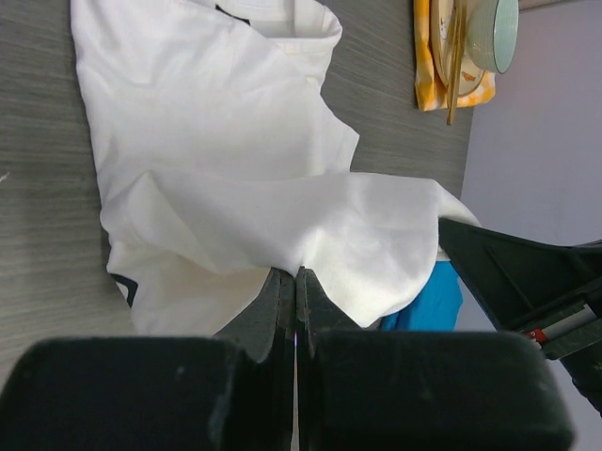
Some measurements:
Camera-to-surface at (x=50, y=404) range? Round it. 3 centimeters.
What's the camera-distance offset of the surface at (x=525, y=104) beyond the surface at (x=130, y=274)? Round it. 40 centimeters.
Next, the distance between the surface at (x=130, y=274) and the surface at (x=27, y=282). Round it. 6 centimeters.
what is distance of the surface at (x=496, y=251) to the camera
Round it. 24 centimeters.
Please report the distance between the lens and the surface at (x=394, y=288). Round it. 19 centimeters.
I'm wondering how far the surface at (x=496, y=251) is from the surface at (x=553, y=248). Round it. 3 centimeters.
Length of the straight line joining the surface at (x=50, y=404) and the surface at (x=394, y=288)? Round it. 18 centimeters.
